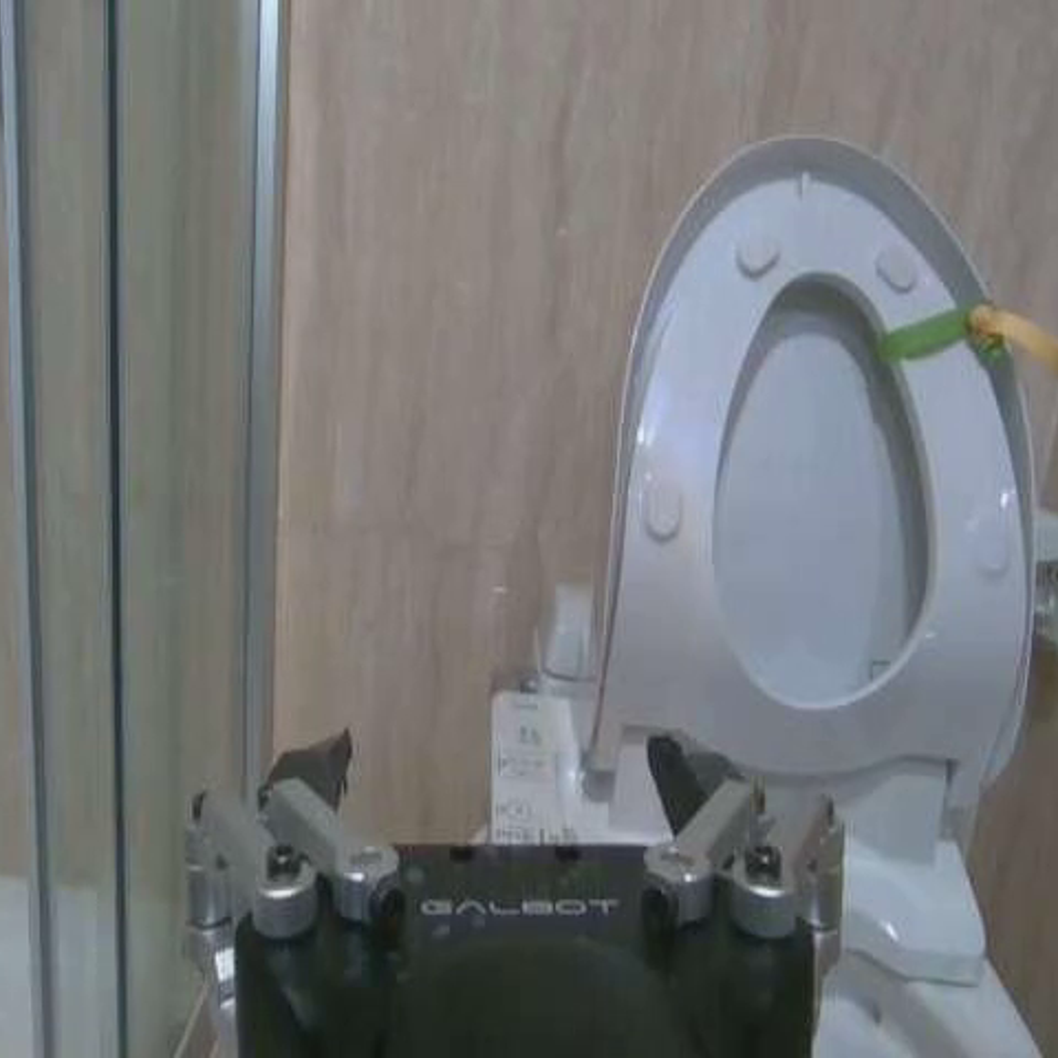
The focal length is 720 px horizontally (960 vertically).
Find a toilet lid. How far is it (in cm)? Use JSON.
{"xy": [816, 596], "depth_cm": 72.7}
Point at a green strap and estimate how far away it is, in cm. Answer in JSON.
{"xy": [931, 336], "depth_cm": 66.2}
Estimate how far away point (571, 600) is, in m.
0.90
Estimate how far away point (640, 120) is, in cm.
92.8
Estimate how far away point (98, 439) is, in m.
0.62
